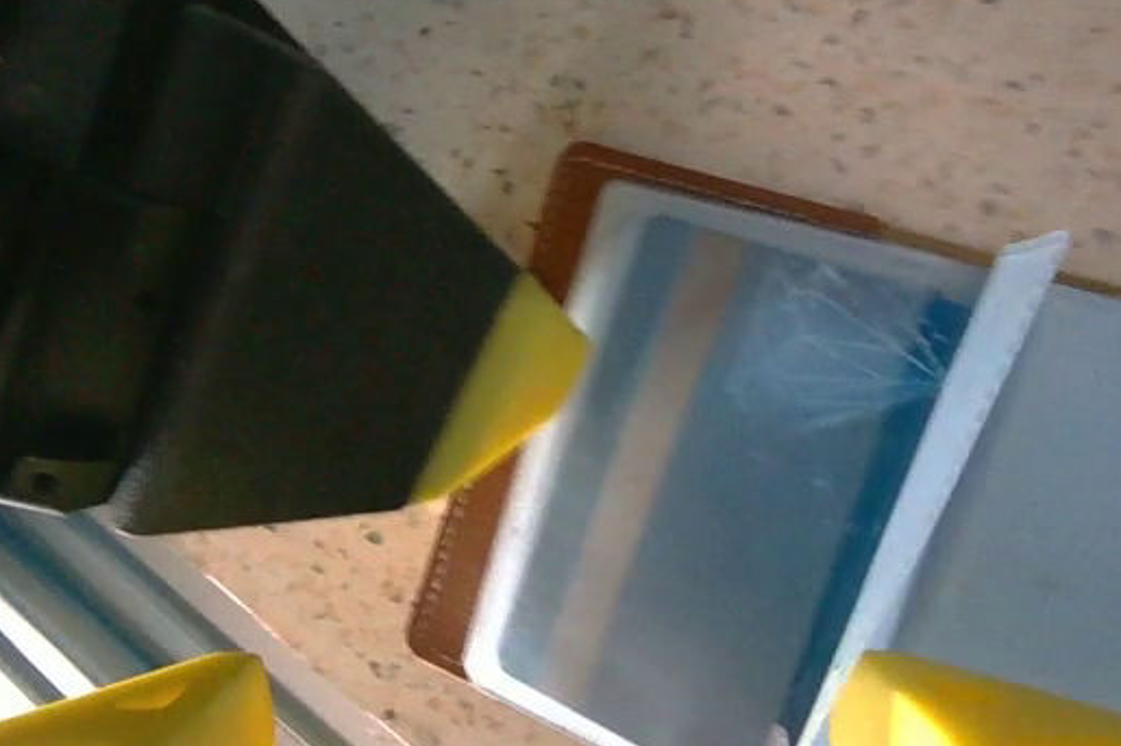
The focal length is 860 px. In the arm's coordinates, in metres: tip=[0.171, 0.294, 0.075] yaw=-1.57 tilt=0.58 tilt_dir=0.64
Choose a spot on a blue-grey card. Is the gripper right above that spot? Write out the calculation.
Blue-grey card: pixel (730, 503)
Spot straight below the gripper: (670, 575)
Gap right in the image ~ 0.011 m
Gap up in the image ~ 0.013 m
Image right, in the arm's axes = (cos(yaw), sin(yaw)) = (cos(-1.57), sin(-1.57)) = (0.001, -1.000)
Image up, in the arm's axes = (-sin(yaw), cos(yaw)) = (1.000, 0.001)
Move = gap right * image right + gap up * image up = 0.011 * (0.001, -1.000) + 0.013 * (1.000, 0.001) = (0.013, -0.011) m
Goal = tip + move = (0.171, 0.294) + (0.013, -0.011) = (0.184, 0.283) m
Distance to move = sqrt(0.013**2 + (-0.011)**2) = 0.017 m
Lined up (within 0.02 m)? 0.017 < 0.02, so yes
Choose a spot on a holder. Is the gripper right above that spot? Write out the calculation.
Holder: pixel (493, 568)
Spot straight below the gripper: (670, 575)
Gap right in the image ~ -0.036 m
Gap up in the image ~ -0.002 m
Image right, in the arm's axes = (cos(yaw), sin(yaw)) = (cos(-1.57), sin(-1.57)) = (0.001, -1.000)
Image up, in the arm's axes = (-sin(yaw), cos(yaw)) = (1.000, 0.001)
Move = gap right * image right + gap up * image up = -0.036 * (0.001, -1.000) + (-0.002) * (1.000, 0.001) = (-0.002, 0.036) m
Goal = tip + move = (0.171, 0.294) + (-0.002, 0.036) = (0.169, 0.330) m
Distance to move = sqrt((-0.002)**2 + 0.036**2) = 0.036 m
Lined up (within 0.02 m)? 0.036 >= 0.02, so no
